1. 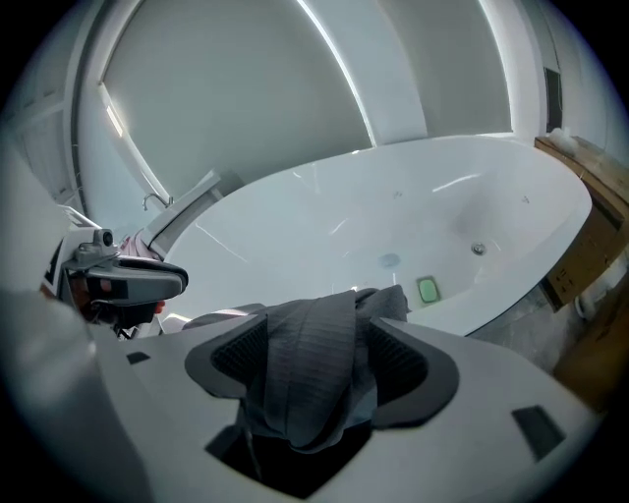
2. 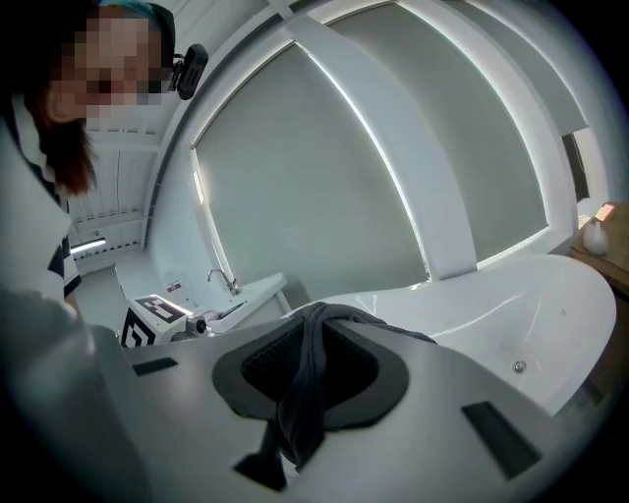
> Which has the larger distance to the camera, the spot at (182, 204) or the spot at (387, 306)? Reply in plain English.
The spot at (182, 204).
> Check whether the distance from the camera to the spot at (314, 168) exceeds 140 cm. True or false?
false
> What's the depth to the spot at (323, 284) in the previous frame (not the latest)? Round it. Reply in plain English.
The camera is 65 cm from the spot at (323, 284) in the previous frame (not the latest).
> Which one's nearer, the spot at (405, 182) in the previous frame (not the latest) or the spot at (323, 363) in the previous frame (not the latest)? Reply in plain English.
the spot at (323, 363) in the previous frame (not the latest)
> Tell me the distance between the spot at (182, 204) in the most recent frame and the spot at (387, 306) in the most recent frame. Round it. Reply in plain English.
About 196 cm.
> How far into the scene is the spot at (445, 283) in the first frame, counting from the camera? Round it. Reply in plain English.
Depth: 45 cm.
